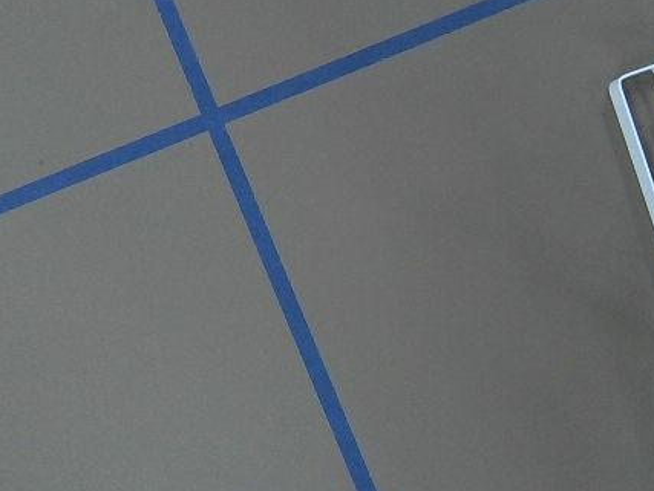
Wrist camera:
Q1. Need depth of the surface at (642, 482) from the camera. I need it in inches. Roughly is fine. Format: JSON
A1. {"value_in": 16}

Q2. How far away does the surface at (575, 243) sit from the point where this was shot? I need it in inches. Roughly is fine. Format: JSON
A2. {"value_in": 16}

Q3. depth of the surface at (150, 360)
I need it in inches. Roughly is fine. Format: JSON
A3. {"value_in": 16}

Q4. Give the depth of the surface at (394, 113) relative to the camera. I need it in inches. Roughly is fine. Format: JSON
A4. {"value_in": 16}

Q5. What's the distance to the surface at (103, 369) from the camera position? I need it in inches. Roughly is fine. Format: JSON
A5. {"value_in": 16}

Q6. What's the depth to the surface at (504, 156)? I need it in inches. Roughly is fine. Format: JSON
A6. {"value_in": 16}

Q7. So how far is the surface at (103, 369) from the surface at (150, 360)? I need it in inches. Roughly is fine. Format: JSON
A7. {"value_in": 1}

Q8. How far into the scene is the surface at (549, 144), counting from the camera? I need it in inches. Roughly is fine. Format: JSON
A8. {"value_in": 16}

